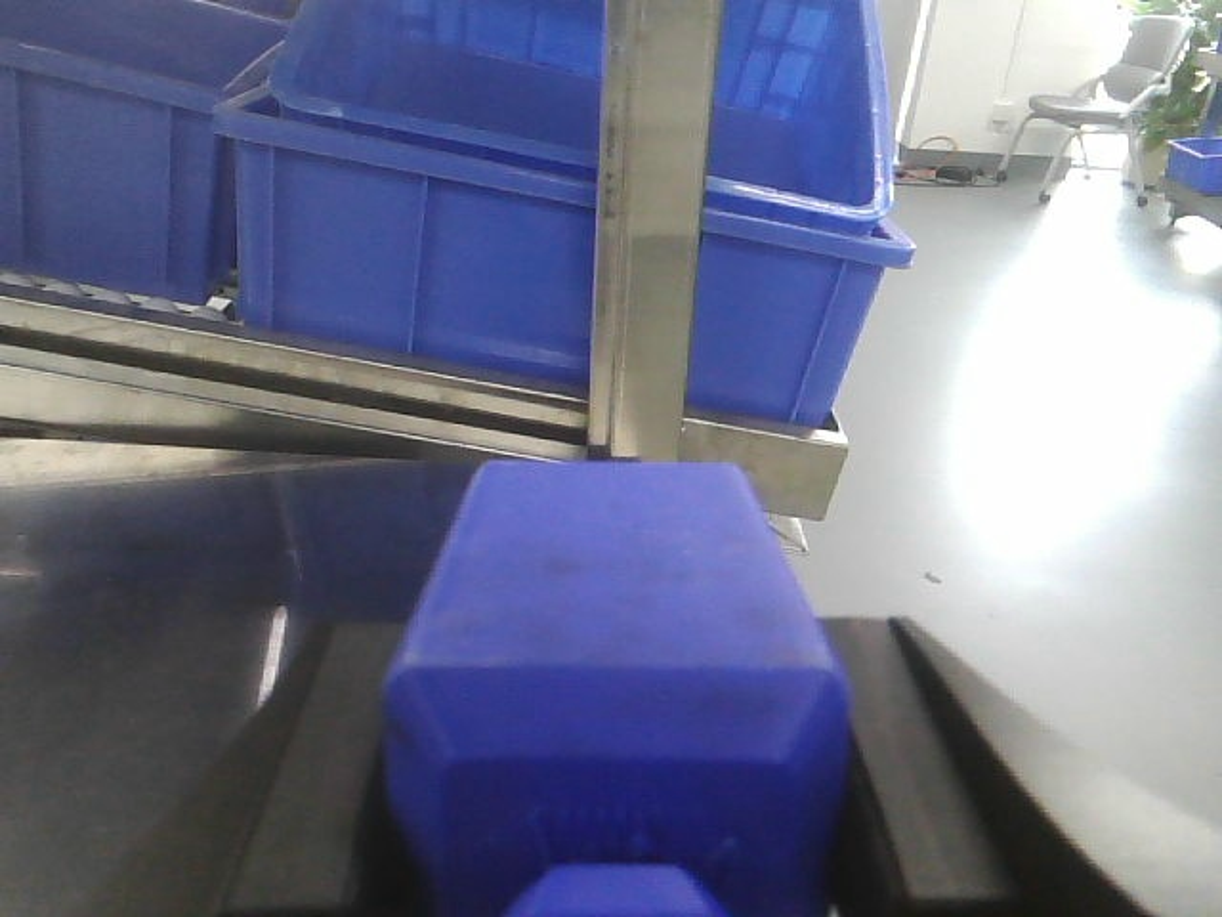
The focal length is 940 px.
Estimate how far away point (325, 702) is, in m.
0.091
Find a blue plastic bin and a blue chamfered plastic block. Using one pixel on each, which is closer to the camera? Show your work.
Blue plastic bin: pixel (117, 170), depth ≈ 67.9 cm
Blue chamfered plastic block: pixel (617, 688), depth ≈ 7.9 cm
Compare the depths: 7.9 < 67.9
Closer to the camera: blue chamfered plastic block
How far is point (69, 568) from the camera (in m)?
0.506
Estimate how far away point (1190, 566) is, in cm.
178.1
